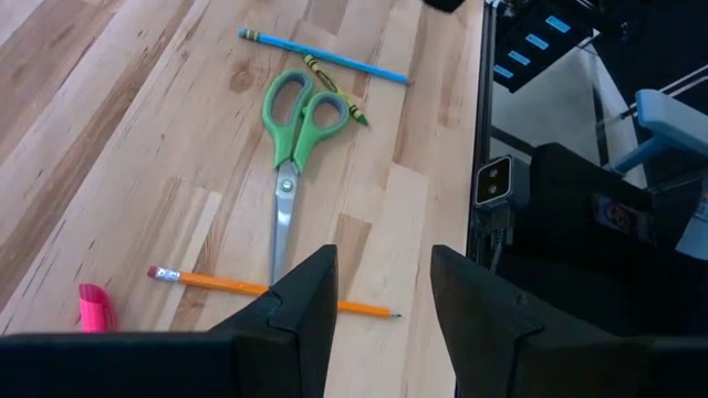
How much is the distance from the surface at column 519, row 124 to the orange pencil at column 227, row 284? around 195.3 centimetres
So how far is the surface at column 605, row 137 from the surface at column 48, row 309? around 265.3 centimetres
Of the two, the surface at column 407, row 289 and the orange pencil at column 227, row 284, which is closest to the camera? the orange pencil at column 227, row 284
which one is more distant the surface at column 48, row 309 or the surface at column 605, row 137 the surface at column 605, row 137
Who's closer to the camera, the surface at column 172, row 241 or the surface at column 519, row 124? the surface at column 172, row 241
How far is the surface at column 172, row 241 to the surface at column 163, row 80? around 13.5 centimetres
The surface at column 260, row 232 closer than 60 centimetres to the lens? yep
